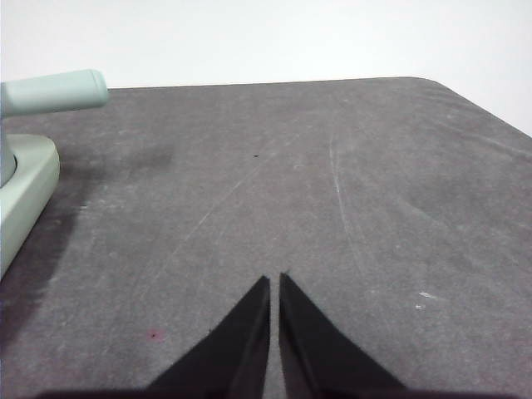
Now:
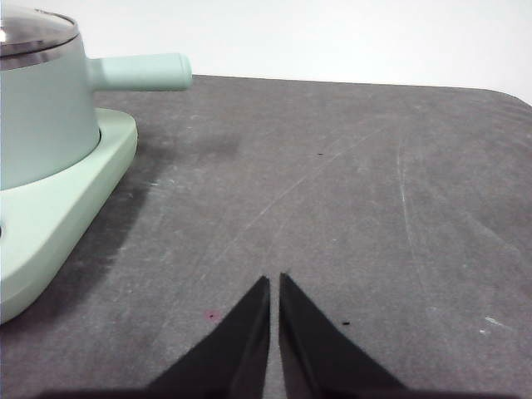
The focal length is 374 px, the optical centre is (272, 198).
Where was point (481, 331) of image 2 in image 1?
[417, 306]
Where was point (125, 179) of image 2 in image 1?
[51, 205]
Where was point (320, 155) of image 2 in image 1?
[256, 156]
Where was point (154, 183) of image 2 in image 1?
[83, 206]
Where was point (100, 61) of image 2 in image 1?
[5, 85]
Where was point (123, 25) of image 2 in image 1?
[37, 44]
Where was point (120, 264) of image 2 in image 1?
[51, 297]
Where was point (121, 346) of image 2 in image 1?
[58, 382]
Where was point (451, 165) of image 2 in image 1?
[380, 153]
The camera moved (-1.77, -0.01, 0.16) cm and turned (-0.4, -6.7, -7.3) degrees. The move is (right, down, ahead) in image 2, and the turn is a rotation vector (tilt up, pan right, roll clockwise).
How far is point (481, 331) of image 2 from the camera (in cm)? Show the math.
Match in image 1: (417, 306)
Lens distortion: small
Without the rotation = (417, 306) rotated by (0.4, 6.7, 7.3) degrees = (454, 330)
Parallax in x = 454 - 481 = -27 px
Pixels from centre = 454 - 272 = 182 px
Depth = (focal length * move right - pixels from centre * move ahead) / parallax = (374 * (-1.77) - 182 * 0.16) / (-27) = (-661.98 - 29.12) / (-27) = -691.1 / (-27) = 25.6 cm
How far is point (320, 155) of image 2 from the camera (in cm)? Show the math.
Match in image 1: (256, 156)
Lens distortion: small
Without the rotation = (256, 156) rotated by (0.4, 6.7, 7.3) degrees = (305, 154)
Parallax in x = 305 - 320 = -15 px
Pixels from centre = 305 - 272 = 33 px
Depth = (focal length * move right - pixels from centre * move ahead) / parallax = (374 * (-1.77) - 33 * 0.16) / (-15) = (-661.98 - 5.28) / (-15) = -667.26 / (-15) = 44.5 cm
